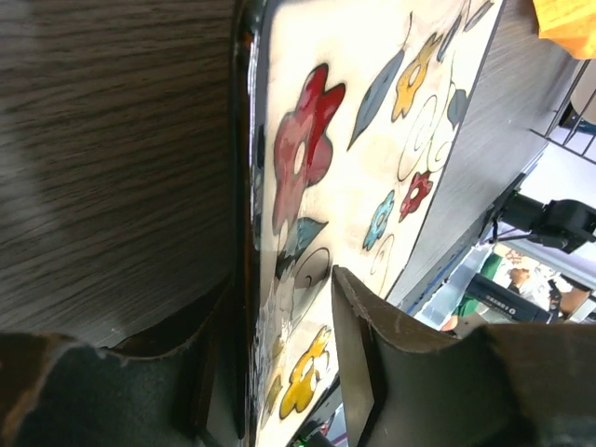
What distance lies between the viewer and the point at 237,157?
0.249 ft

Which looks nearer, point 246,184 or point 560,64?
point 246,184

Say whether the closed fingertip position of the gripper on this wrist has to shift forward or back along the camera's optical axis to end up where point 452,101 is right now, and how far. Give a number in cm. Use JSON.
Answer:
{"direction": "forward", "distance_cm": 5.8}

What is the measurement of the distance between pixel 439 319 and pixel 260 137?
0.926m

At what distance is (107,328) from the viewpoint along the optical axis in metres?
0.111

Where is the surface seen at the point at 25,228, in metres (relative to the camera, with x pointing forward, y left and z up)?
(0.079, 0.060, -0.001)

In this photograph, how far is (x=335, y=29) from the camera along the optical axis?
88mm

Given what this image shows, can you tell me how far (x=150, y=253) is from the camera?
110 millimetres

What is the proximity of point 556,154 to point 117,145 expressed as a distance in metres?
1.064

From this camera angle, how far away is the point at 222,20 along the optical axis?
90 millimetres

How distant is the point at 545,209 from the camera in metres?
0.674

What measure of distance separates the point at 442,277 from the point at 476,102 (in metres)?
0.358

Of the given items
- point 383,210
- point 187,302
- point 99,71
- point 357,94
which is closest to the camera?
point 99,71

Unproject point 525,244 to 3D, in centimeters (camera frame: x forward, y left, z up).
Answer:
(92.7, -58.0, -4.8)

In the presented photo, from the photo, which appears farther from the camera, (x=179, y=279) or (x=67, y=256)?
(x=179, y=279)

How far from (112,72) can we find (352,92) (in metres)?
0.066

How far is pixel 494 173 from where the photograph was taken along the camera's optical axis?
1.677 ft

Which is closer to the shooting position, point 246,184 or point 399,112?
point 246,184

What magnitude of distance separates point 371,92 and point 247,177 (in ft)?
0.216

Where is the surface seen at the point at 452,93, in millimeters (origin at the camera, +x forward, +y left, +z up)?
(201, -85, 73)

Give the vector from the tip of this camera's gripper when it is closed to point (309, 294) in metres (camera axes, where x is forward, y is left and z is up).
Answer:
(0.004, -0.008, -0.011)

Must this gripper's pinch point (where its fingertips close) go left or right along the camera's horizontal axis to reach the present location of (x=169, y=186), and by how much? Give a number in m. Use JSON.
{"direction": "left", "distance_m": 0.033}

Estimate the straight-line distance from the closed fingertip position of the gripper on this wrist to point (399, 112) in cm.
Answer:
7.9

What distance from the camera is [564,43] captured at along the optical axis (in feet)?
1.044

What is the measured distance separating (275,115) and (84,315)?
77 mm

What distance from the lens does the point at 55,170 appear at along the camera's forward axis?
78 millimetres

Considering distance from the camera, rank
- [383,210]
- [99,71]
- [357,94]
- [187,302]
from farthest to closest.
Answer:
[383,210] → [187,302] → [357,94] → [99,71]
